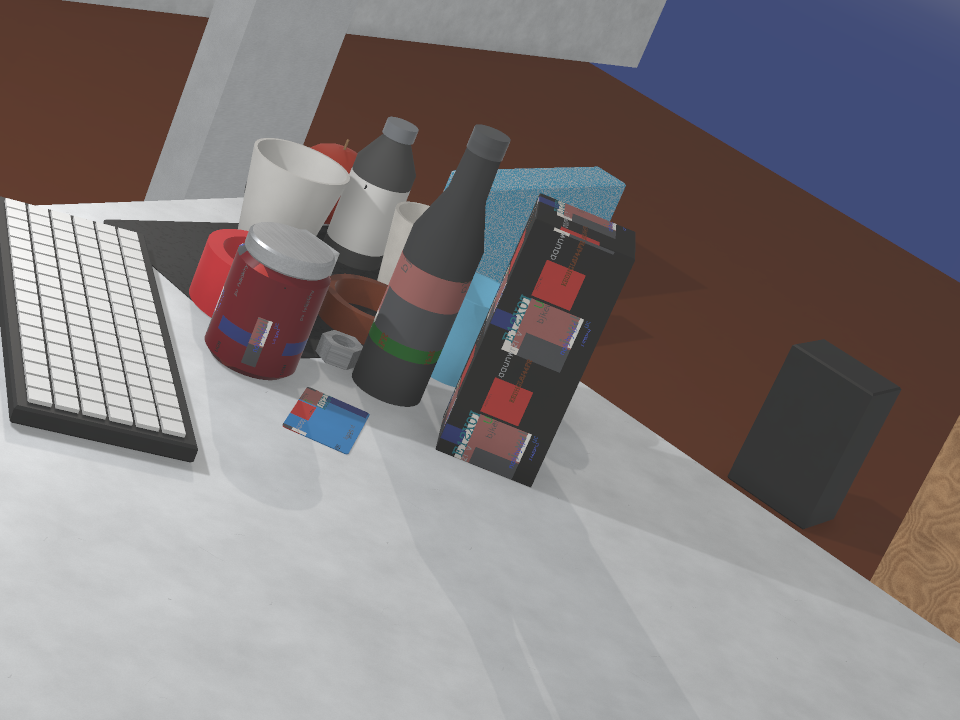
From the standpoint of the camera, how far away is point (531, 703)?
133.6cm

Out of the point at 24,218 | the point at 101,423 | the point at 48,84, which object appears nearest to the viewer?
the point at 101,423

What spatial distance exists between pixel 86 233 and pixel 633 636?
0.564 m

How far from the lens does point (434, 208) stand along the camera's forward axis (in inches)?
63.97

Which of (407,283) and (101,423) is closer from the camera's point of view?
(101,423)

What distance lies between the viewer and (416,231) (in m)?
1.628

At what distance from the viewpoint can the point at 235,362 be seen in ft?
5.241

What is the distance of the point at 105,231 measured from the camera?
170.8 cm

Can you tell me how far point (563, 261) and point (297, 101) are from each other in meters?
2.431

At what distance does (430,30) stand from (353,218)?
4.456 metres

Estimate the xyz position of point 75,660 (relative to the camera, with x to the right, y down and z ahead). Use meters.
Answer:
(-0.230, 0.171, 1.183)

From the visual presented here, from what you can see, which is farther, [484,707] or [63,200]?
[63,200]

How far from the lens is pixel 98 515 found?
1335mm

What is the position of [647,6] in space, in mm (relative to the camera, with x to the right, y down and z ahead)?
(559, -1179, 6943)

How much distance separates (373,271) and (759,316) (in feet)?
10.915

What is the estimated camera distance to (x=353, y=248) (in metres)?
1.895

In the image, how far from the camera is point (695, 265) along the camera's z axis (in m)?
5.319
